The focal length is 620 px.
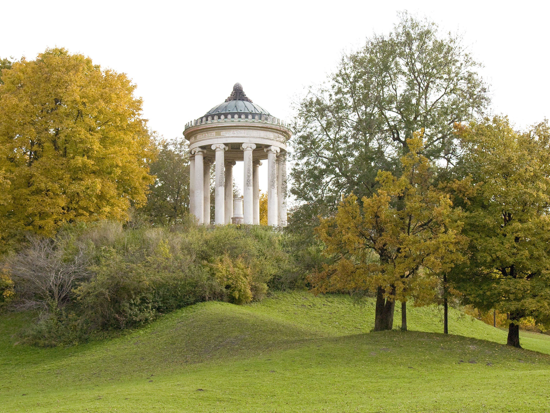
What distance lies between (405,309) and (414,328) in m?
6.85

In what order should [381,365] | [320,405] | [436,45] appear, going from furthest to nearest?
[436,45] > [381,365] > [320,405]

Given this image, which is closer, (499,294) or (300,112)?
(499,294)

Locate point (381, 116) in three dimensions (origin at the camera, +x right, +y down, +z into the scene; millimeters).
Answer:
(4449, -3759, 26028)

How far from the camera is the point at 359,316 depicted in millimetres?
33410

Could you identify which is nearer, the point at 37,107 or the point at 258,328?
the point at 258,328

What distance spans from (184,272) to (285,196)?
6052 millimetres

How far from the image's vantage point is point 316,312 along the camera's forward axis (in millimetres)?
33368

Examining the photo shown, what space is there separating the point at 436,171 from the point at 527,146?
3.49 metres

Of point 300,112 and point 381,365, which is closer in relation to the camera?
point 381,365

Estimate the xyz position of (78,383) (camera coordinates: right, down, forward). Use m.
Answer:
(-6.13, 5.51, 19.18)

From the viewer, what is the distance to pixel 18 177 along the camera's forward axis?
1234 inches

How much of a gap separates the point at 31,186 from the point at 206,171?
20.3 metres

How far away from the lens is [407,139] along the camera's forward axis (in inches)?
927

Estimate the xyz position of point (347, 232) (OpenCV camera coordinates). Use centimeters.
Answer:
(260, 93, 2239)

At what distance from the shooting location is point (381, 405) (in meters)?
13.9

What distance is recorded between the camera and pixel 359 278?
2247 centimetres

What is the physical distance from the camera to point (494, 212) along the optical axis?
22.2m

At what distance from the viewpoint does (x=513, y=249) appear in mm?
21360

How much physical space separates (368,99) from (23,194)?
17.8 metres

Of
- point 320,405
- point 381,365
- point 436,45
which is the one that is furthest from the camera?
point 436,45

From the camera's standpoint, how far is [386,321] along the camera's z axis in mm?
25610

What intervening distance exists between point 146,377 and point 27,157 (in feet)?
59.3
